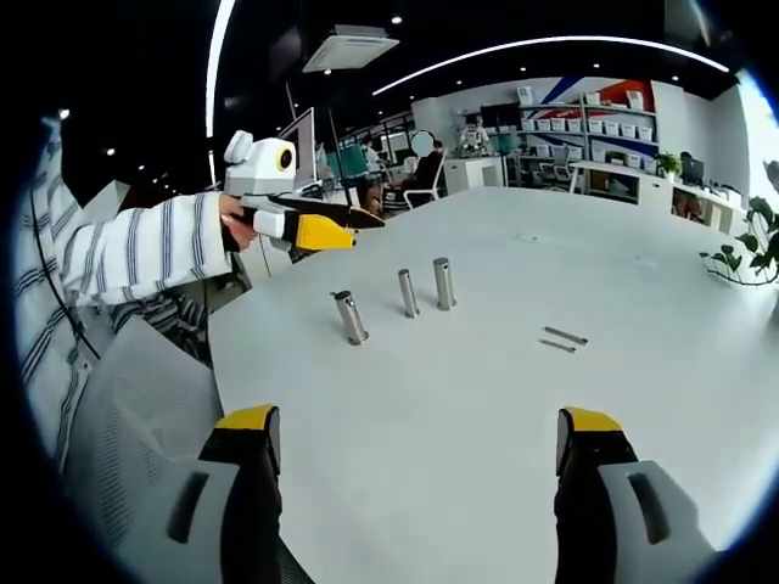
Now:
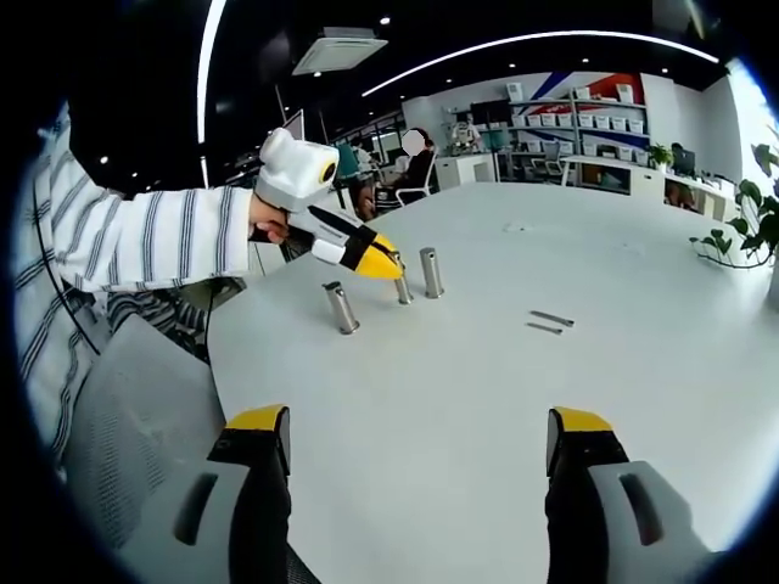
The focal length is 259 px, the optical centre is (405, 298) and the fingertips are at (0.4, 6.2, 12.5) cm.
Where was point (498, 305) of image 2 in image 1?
[511, 320]
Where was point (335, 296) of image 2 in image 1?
[344, 305]
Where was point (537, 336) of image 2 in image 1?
[550, 354]
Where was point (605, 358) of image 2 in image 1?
[616, 376]
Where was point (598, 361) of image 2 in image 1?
[609, 380]
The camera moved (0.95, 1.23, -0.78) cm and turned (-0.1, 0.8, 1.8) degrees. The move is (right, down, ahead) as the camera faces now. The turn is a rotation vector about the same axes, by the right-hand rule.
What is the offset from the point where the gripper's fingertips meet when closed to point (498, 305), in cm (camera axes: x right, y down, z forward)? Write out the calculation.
Match in image 1: (511, 320)
Lens distortion: small
With the camera's turn undone = (511, 320) rotated by (0.1, -0.8, -1.8) degrees = (507, 316)
Shift in y = 316 − 305 = 11 px
Pixels from centre = 316 − 298 = 18 px
Depth = (focal length × move down − pixels from centre × move ahead) ÷ shift = (259 × 1.23 − 18 × (-0.78)) ÷ 11 = (318.57 − (-14.04)) ÷ 11 = 332.61 ÷ 11 = 30.2 cm
Right of the camera ≈ 11.3 cm
Down from the camera ≈ 0.9 cm
From the fingertips = (right, down, depth) − fingertips = (11.3, 0.9, 30.2) − (0.4, 6.2, 12.5) = (10.9, -5.3, 17.7) cm
Is that point where the fingertips would close? no
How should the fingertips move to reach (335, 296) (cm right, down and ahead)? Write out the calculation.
Match in image 1: (344, 305)
Lens distortion: small
With the camera's turn undone = (344, 305) rotated by (0.1, -0.8, -1.8) degrees = (340, 307)
Shift in y = 307 − 296 = 11 px
Pixels from centre = 307 − 298 = 9 px
Depth = (focal length × move down − pixels from centre × move ahead) ÷ shift = (259 × 1.23 − 9 × (-0.78)) ÷ 11 = (318.57 − (-7.02)) ÷ 11 = 325.59 ÷ 11 = 29.6 cm
Right of the camera ≈ -8.3 cm
Down from the camera ≈ -0.3 cm
From the fingertips = (right, down, depth) − fingertips = (-8.3, -0.3, 29.6) − (0.4, 6.2, 12.5) = (-8.7, -6.5, 17.1) cm
Is that point where the fingertips would close? no
